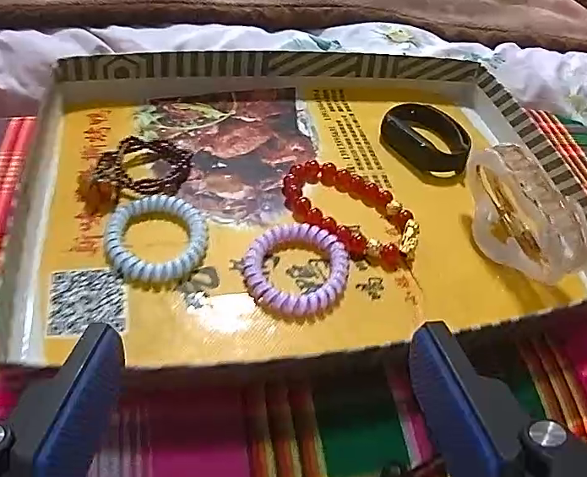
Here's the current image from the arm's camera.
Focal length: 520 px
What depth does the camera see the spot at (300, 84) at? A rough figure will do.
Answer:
37cm
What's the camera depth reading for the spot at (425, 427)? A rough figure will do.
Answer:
22cm
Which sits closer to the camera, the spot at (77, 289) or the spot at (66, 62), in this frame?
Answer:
the spot at (77, 289)
